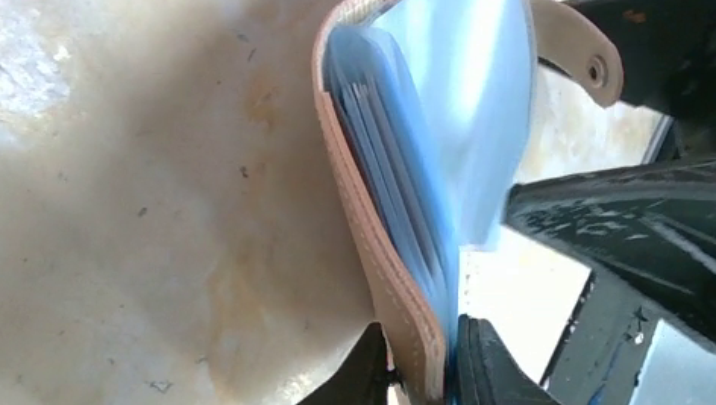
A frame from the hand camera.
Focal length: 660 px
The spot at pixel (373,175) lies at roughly 11.9 centimeters from the camera.
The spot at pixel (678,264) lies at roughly 17.7 centimeters from the camera.
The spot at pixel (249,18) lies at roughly 16.5 centimeters from the camera.
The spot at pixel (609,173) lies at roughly 16.7 centimeters from the camera.
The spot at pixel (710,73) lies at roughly 22.9 centimeters from the camera.
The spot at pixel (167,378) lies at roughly 15.5 centimeters from the camera.
